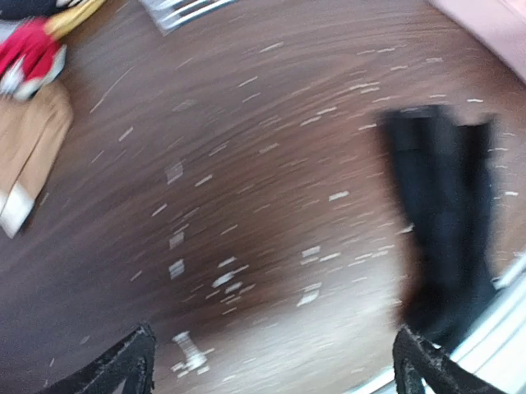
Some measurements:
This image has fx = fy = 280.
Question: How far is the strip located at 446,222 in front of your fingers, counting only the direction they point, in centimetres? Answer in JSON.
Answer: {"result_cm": 13.2}

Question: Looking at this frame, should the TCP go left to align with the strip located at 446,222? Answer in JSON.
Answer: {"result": false}

